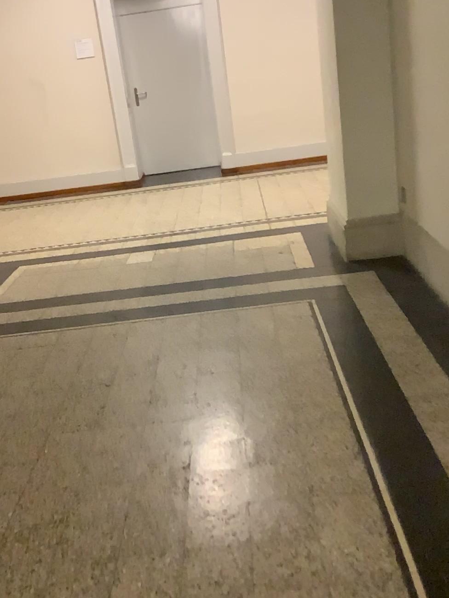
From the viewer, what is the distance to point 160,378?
11.1ft

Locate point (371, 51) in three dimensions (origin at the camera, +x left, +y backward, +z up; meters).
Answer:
(-0.88, -4.36, 1.49)

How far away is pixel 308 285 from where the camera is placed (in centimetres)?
433

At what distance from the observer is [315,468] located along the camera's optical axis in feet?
8.32

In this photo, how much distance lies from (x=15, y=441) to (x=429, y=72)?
2562 millimetres

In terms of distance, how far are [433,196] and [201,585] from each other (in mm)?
2468

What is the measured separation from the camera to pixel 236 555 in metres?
2.17

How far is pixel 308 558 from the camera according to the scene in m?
2.12

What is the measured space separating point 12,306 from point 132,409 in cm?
188

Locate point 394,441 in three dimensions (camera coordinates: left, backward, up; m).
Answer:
(-0.60, -2.63, -0.50)

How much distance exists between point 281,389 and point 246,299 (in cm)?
119

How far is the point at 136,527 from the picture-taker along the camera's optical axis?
2.34 meters

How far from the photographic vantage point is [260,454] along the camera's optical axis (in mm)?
2664

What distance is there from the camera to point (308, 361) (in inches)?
133

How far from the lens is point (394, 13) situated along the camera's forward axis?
4.17 meters

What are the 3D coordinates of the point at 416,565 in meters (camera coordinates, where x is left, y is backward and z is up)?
(-0.52, -2.03, -0.72)

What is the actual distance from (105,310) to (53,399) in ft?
3.82
